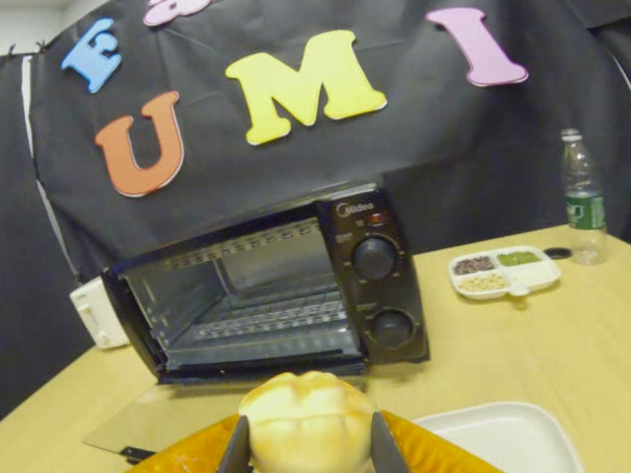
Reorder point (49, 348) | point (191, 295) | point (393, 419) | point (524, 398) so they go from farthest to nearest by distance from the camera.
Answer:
point (49, 348), point (191, 295), point (524, 398), point (393, 419)

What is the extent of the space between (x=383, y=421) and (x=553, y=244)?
552 mm

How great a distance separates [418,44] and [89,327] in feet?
3.551

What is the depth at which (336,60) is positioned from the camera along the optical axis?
0.746m

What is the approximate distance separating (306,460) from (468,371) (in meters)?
0.228

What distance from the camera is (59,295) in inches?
31.47

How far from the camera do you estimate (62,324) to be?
2.621 feet

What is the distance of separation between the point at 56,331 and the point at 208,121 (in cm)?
86.7

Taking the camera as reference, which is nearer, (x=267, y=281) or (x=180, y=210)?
(x=267, y=281)

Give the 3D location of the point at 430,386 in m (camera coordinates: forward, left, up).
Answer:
(0.269, -0.110, -0.153)

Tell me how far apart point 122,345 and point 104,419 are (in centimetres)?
30.4

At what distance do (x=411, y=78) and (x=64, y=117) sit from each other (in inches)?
44.17

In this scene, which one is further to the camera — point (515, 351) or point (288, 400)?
point (515, 351)

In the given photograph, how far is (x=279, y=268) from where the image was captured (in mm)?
558

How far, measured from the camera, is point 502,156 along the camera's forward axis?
65.9 centimetres

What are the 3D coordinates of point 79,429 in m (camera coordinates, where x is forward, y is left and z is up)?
(0.307, 0.341, -0.294)

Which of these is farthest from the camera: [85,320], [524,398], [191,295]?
[85,320]

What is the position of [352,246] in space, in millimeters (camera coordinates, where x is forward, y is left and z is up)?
(282, -32, -10)

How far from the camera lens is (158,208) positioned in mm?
909

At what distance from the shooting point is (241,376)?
0.344 metres

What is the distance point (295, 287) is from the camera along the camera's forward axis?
51.9 centimetres

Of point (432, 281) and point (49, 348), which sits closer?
point (432, 281)

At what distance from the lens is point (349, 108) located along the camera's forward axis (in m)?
0.755
